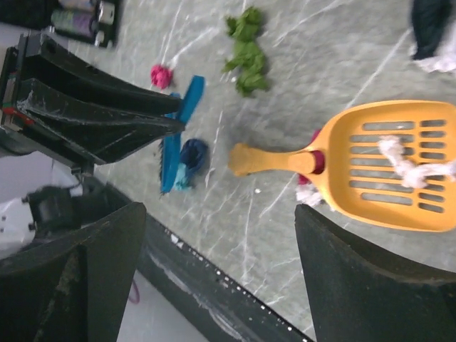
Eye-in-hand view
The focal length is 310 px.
The left/right gap between the gripper fingers and the dark blue wad near (194,152) measures 46 millimetres to the left.
Ignoring sideways offset, the dark blue wad near (194,152) is ahead of the fingertips along the approach axis by 212 millimetres.
With the gripper as reference, the white strip near (422,167) sits to the right.
